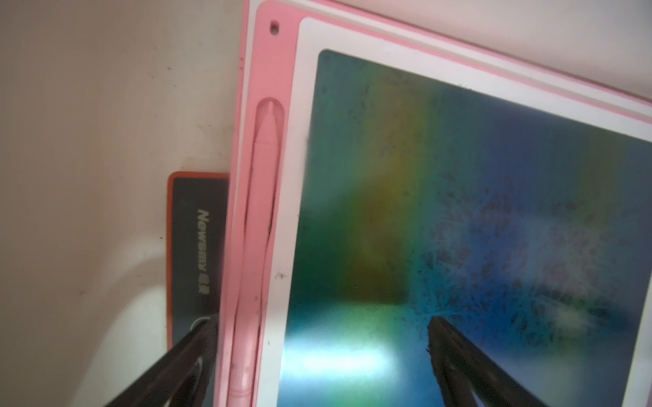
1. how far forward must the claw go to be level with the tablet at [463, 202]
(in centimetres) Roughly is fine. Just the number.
3
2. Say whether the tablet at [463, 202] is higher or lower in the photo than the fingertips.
higher
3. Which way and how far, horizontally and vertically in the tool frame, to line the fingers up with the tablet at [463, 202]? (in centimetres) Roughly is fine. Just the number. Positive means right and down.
7, -4
